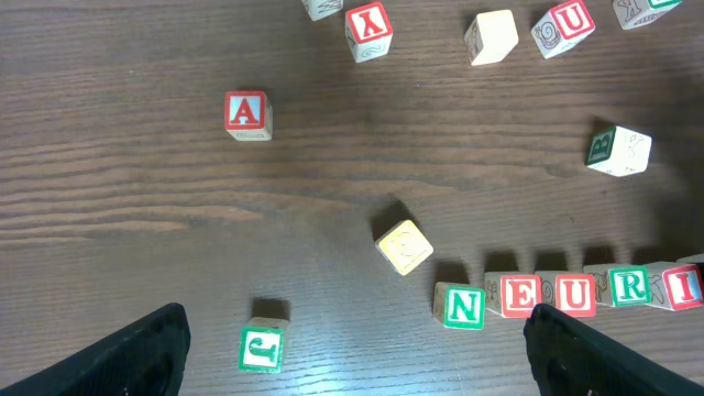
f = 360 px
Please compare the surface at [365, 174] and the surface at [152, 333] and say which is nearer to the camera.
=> Pretty sure it's the surface at [152, 333].
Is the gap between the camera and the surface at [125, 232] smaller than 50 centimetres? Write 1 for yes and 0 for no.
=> 1
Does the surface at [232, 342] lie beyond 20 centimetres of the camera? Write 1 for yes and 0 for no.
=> 1
